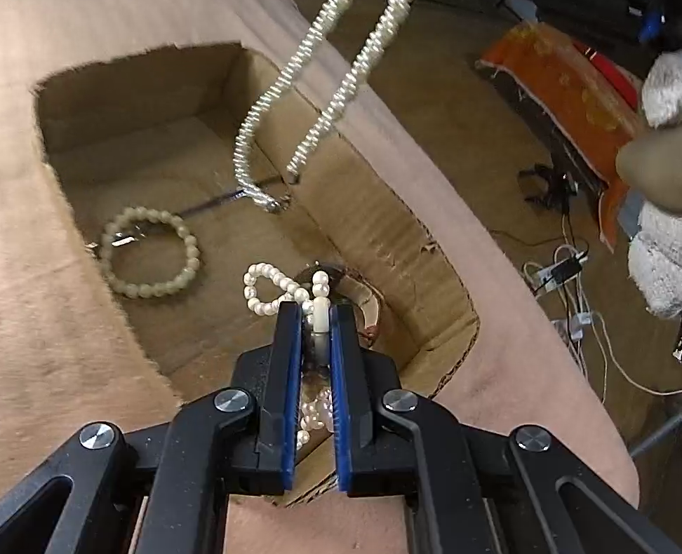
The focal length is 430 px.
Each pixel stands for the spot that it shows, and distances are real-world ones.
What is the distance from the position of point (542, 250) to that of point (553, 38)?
0.914 m

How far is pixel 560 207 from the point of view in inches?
47.28

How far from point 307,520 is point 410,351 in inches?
5.06

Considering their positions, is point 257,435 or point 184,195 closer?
point 257,435

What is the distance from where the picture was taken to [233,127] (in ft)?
1.017

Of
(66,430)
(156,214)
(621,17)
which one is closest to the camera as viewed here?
(621,17)

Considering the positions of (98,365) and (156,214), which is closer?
(98,365)

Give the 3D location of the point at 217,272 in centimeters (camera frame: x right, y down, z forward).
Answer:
(-7.3, -0.2, 25.2)

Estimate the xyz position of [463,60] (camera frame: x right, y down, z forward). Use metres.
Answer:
(0.494, -0.823, 1.489)

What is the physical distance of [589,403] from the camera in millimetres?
368

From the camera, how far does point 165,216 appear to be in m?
0.244

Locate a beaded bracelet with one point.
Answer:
(151, 252)

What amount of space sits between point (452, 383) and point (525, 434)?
0.780ft

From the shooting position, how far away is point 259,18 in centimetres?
41.8

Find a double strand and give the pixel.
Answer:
(370,49)

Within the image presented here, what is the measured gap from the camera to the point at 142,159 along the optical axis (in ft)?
0.854

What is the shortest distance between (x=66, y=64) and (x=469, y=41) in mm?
1816

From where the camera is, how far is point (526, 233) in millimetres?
1054

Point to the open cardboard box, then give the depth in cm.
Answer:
[66,157], 23.2 cm

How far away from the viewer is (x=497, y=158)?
1196 mm
